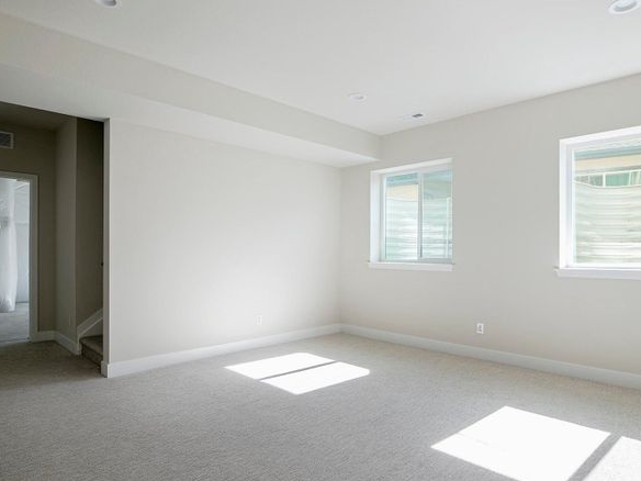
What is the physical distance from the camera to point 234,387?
12.4 ft

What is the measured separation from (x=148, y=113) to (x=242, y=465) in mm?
3082

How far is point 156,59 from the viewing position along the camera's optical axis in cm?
364

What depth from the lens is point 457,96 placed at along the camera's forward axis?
4183 mm

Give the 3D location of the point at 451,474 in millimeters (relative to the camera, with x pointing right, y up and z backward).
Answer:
(698, -1243, -2180)

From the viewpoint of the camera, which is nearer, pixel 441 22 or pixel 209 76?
pixel 441 22

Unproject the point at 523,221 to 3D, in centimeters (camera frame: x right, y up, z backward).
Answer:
(208, 20, -421)

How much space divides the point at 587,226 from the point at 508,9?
235 centimetres

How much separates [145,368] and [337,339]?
2347mm

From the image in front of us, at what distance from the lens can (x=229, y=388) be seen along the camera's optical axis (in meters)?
3.75

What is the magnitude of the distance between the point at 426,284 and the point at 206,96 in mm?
3177

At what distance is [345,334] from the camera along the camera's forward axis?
6.05 meters

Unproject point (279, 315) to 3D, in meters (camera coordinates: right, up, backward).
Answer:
(-0.51, -0.97, -5.54)

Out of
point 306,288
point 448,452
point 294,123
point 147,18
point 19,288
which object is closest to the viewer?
point 448,452

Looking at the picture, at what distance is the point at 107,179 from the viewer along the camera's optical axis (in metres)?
4.18

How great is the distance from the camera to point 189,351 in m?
4.69

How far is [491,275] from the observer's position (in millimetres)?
4476

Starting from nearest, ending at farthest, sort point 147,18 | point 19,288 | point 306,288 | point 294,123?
point 147,18, point 294,123, point 306,288, point 19,288

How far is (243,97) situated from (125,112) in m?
1.05

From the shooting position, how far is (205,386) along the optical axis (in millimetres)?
3834

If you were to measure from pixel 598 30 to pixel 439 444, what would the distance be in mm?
2967

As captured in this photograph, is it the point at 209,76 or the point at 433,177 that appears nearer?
the point at 209,76
